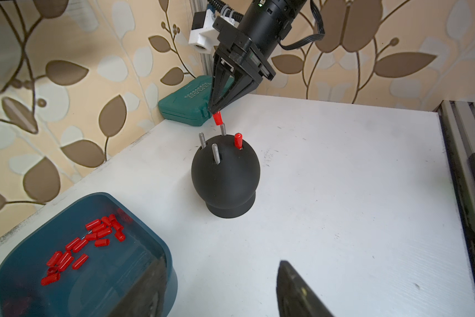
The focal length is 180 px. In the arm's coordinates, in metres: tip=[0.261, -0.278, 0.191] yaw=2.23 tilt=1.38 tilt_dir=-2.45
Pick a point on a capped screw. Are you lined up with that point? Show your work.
Capped screw: at (238, 140)
Where the gripper would land if lowered straight down: below the image
Offset right in the image ≈ 0.018 m
Offset up in the image ≈ 0.192 m
Image right, in the arm's axes = (cos(yaw), sin(yaw)) = (cos(2.23), sin(2.23)) = (-0.612, 0.790)
Image up, in the arm's axes = (-sin(yaw), cos(yaw)) = (-0.790, -0.612)
Move = offset right × image right + offset up × image up = 0.018 × (-0.612, 0.790) + 0.192 × (-0.790, -0.612) = (-0.163, -0.103) m
Target = tip + move = (0.261, -0.278) + (-0.163, -0.103) = (0.098, -0.381) m
Length of the move = √((-0.163)² + (-0.103)²) = 0.193 m
Lined up (within 0.02 m)? 0.193 ≥ 0.02, so no
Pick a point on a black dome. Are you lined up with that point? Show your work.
Black dome: at (225, 177)
Where the gripper would land if lowered straight down: below the image
Offset right in the image ≈ -0.006 m
Offset up in the image ≈ 0.153 m
Image right, in the arm's axes = (cos(yaw), sin(yaw)) = (cos(2.23), sin(2.23)) = (-0.612, 0.790)
Image up, in the arm's axes = (-sin(yaw), cos(yaw)) = (-0.790, -0.612)
Move = offset right × image right + offset up × image up = -0.006 × (-0.612, 0.790) + 0.153 × (-0.790, -0.612) = (-0.117, -0.098) m
Target = tip + move = (0.261, -0.278) + (-0.117, -0.098) = (0.144, -0.376) m
Length of the move = √((-0.117)² + (-0.098)²) = 0.153 m
Lined up (within 0.02 m)? 0.153 ≥ 0.02, so no
